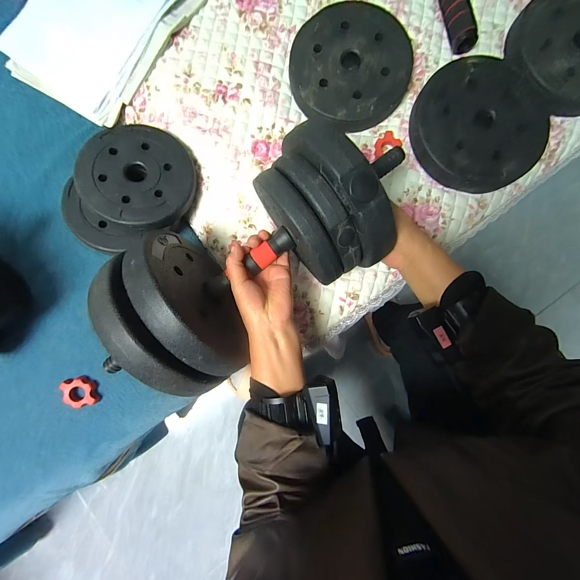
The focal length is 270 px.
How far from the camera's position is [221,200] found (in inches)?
17.93

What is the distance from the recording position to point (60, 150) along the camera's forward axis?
1.506 feet

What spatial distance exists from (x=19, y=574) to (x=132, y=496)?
35.3cm

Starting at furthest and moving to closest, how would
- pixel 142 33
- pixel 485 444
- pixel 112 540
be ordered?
pixel 112 540, pixel 142 33, pixel 485 444

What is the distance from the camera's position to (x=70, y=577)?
2.466 feet

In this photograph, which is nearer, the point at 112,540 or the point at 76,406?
the point at 76,406

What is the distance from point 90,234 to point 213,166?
0.729 ft

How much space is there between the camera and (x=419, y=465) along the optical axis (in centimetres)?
26.1

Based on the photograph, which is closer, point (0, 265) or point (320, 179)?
point (320, 179)

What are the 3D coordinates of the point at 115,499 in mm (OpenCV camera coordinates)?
(-507, 607, 782)

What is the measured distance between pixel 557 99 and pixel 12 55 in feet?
3.080

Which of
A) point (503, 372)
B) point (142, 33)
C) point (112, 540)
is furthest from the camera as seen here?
point (112, 540)

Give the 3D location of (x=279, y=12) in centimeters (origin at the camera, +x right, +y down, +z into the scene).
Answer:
(-2.0, -49.5, 48.3)

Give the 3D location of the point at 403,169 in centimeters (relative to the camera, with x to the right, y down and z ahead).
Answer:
(19.4, -20.6, 46.1)

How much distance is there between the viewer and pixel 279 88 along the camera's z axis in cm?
47.8

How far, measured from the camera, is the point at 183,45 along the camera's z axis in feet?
1.563

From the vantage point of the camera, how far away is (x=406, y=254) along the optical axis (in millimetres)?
351

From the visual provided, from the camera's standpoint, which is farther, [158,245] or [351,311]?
[351,311]

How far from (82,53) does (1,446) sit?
0.653 m

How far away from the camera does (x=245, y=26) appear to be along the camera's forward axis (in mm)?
482

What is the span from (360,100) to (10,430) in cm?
75.2

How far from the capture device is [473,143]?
1.427 feet
